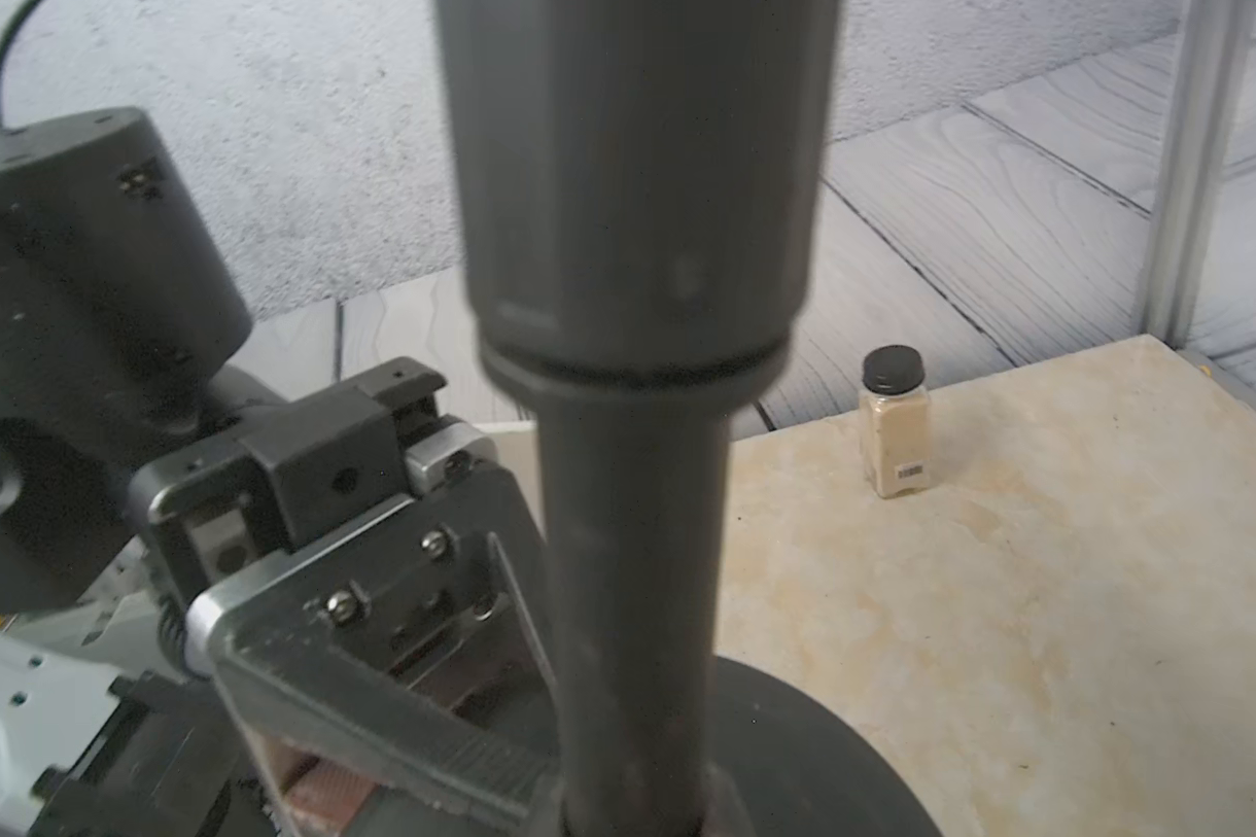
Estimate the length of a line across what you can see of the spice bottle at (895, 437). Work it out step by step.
Physical size ≈ 11.0 cm
Edge pixels: (890, 345), (899, 493)
Apparent size = √((899 − 890)² + (493 − 345)²) = 148 px
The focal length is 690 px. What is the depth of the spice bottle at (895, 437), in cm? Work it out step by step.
Depth = focal length × physical size ÷ apparent size = 690 × 11.0 ÷ 148 = 51.3 cm
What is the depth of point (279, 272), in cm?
54.1
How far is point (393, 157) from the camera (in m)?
0.504
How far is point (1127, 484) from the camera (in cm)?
50.1
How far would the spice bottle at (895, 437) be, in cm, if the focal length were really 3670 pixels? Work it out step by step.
Depth = focal length × physical size ÷ apparent size = 3670 × 11.0 ÷ 148 = 272.8 cm
